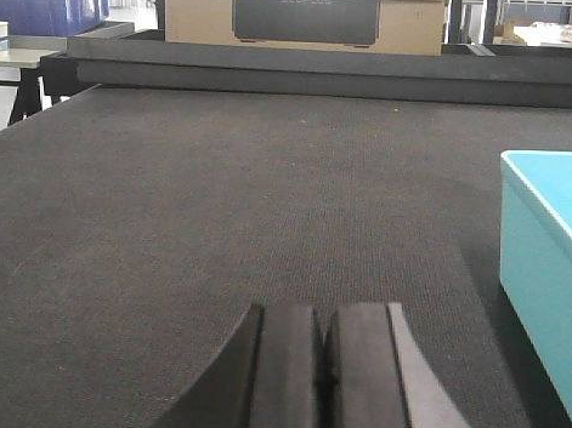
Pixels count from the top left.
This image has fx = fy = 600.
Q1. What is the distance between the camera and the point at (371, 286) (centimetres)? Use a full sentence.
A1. The point at (371, 286) has a depth from the camera of 44.7 centimetres.

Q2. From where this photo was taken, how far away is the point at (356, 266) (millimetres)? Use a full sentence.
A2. Measured from the camera, the point at (356, 266) is 474 millimetres away.

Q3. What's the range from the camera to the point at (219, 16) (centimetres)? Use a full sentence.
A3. The camera sees the point at (219, 16) at a depth of 98.3 centimetres.

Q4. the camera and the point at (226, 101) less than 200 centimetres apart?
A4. Yep.

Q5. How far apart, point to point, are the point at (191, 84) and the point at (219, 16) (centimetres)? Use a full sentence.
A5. The straight-line distance between the point at (191, 84) and the point at (219, 16) is 12.2 centimetres.

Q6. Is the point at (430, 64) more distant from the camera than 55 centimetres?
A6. Yep.

